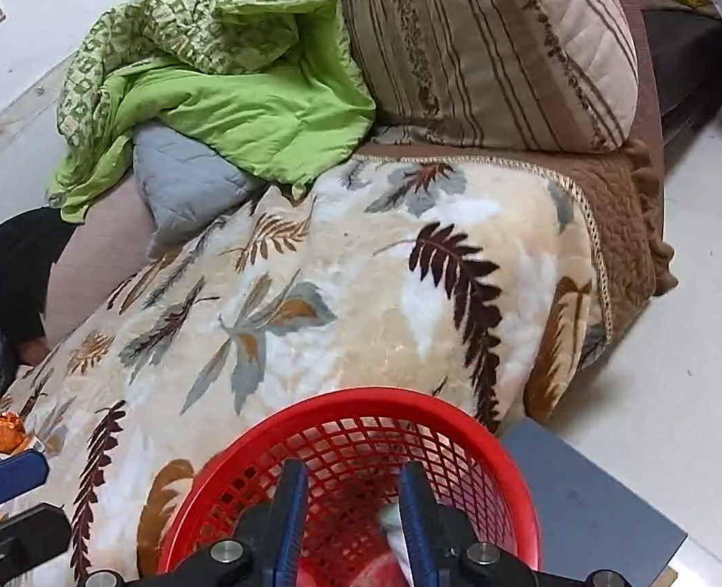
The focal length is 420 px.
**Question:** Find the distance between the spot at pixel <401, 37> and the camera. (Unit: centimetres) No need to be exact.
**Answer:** about 54 cm

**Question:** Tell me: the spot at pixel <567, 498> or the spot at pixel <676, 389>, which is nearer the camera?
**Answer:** the spot at pixel <567, 498>

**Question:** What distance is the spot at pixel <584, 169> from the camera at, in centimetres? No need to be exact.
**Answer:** about 37 cm

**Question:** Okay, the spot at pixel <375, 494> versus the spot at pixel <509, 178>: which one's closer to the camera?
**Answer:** the spot at pixel <375, 494>

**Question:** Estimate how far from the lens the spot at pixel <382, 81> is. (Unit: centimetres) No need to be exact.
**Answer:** about 64 cm

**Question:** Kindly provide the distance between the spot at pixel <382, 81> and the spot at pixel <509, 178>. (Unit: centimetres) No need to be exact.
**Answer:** about 37 cm

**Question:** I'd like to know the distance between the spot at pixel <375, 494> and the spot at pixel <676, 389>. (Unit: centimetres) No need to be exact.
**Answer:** about 59 cm

